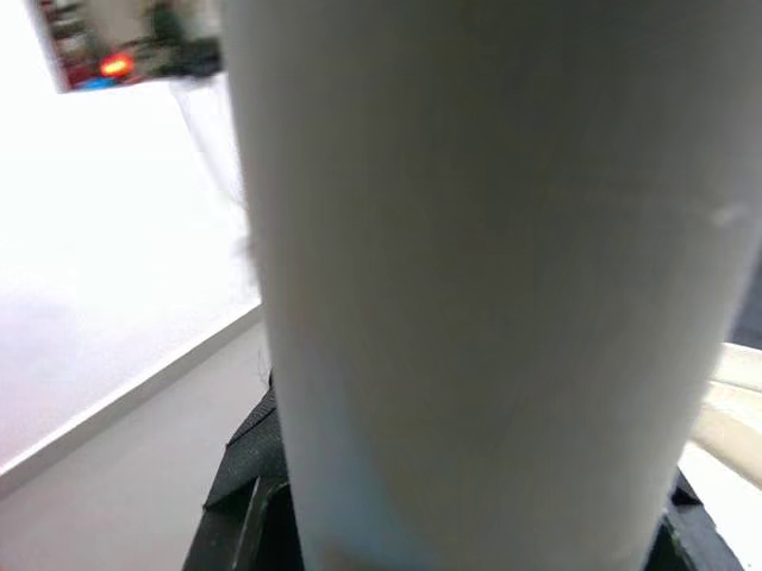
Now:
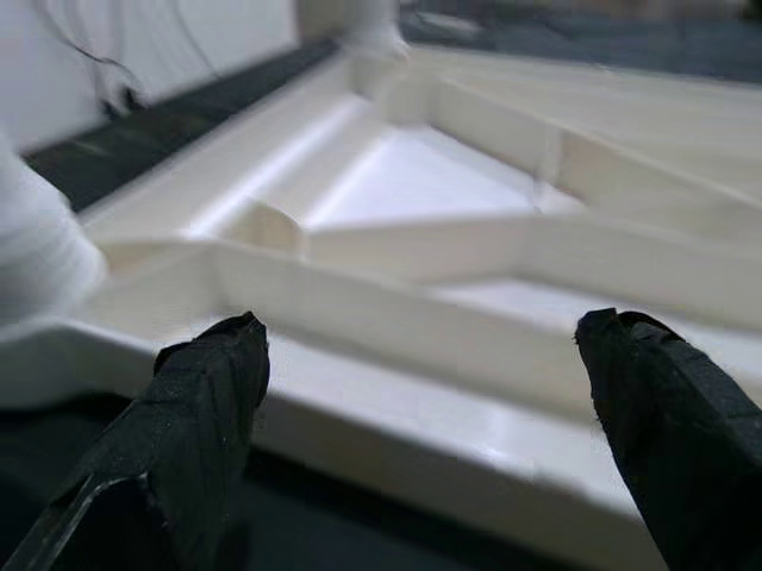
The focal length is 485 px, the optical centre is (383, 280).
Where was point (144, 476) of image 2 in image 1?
on the gripper
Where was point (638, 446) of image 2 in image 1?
on the gripper
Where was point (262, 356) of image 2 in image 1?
on the gripper
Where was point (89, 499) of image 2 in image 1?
on the gripper
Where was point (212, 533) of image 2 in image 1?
on the gripper
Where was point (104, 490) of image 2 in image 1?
on the gripper
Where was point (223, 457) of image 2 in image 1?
on the gripper
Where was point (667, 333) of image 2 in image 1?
on the gripper
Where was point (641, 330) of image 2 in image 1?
on the gripper
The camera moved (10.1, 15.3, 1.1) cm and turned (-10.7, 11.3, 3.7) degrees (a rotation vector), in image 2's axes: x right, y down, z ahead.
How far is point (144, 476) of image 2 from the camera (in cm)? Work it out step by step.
Same point in image 1: it moves with the camera, so can't triangulate
Estimated depth ≈ 5.7 cm
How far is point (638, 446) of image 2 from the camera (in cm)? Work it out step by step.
Same point in image 1: it moves with the camera, so can't triangulate
Estimated depth ≈ 7.9 cm
